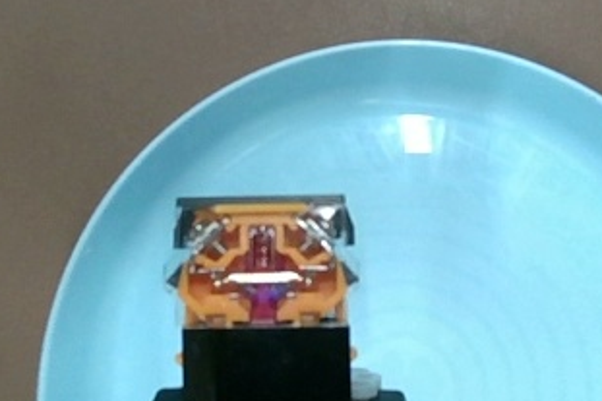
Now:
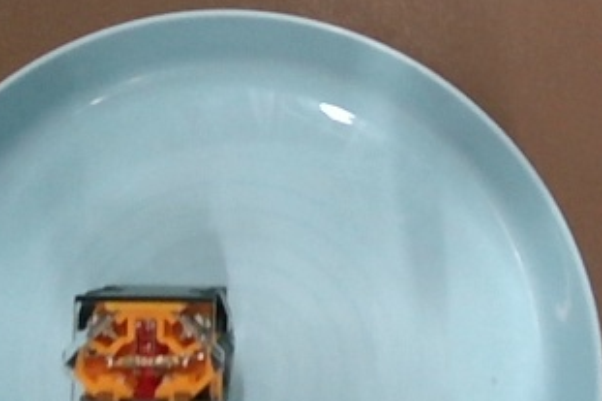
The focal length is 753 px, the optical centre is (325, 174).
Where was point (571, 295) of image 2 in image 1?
out of view
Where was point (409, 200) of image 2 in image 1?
[577, 229]
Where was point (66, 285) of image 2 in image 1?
hidden
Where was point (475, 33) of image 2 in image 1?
out of view
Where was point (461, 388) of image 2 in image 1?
out of view
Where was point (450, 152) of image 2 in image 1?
out of view
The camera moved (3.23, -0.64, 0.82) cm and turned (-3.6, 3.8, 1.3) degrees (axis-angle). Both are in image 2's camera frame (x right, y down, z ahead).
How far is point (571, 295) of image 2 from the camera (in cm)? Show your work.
In image 1: out of view, so can't triangulate
Estimated depth ≈ 18.8 cm
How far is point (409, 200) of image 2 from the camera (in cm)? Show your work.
In image 1: (577, 229)
Lens distortion: small
Corrected for the turn = (577, 229) rotated by (3.6, -3.8, -1.3) degrees = (523, 176)
Shift in x = 523 − 409 = 114 px
Pixels from centre = 523 − 325 = 198 px
Depth = (focal length × move right − pixels from centre × move ahead) ÷ shift = (753 × 3.23 − 198 × 0.82) ÷ 114 = (2432.19 − 162.36) ÷ 114 = 2269.83 ÷ 114 = 19.9 cm
